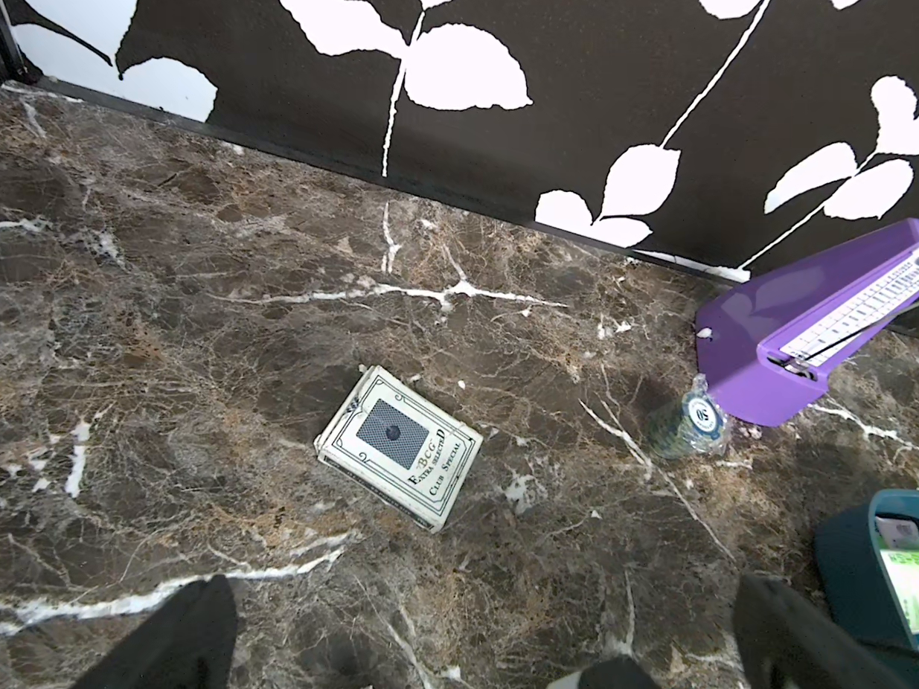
Distance of the card deck at (401,448) from the gripper fingertips? 24 centimeters
